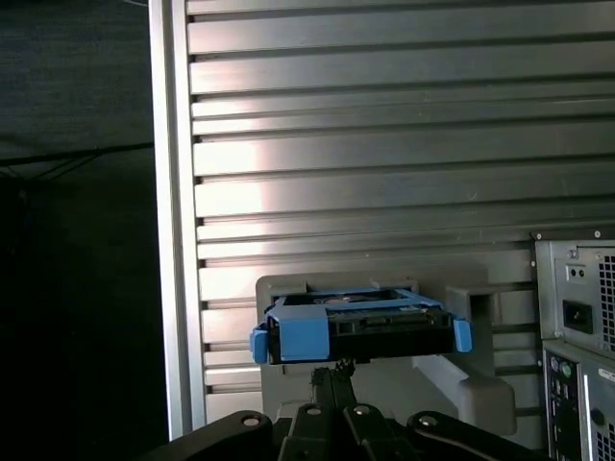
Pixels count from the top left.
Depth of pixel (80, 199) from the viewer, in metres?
About 1.138 m.
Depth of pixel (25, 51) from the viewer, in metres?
About 1.155 m.
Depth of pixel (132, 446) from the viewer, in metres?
About 1.141 m.
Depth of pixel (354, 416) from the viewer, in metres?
About 0.111 m.
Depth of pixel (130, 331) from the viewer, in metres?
About 1.136 m.
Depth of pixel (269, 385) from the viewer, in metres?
About 0.345 m.
